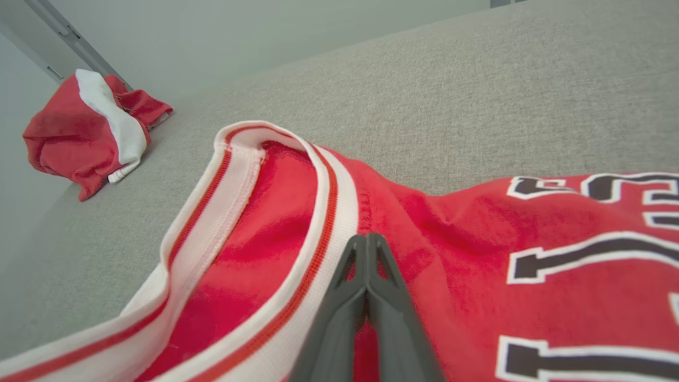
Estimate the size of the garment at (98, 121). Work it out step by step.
Actual size ~ 13.7 cm
Endpoints: (61, 175), (124, 86)
Size in pixels = sqrt((124 - 61)**2 + (175 - 86)**2) = 109 px
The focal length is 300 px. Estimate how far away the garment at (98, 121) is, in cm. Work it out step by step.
Depth = focal length * actual size / size in pixels = 300 * 13.7 / 109 = 37.7 cm
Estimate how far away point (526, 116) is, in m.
0.169
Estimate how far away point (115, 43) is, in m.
0.745
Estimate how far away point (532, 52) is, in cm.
20.3
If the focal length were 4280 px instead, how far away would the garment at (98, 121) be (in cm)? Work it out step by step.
Depth = focal length * actual size / size in pixels = 4280 * 13.7 / 109 = 537.9 cm
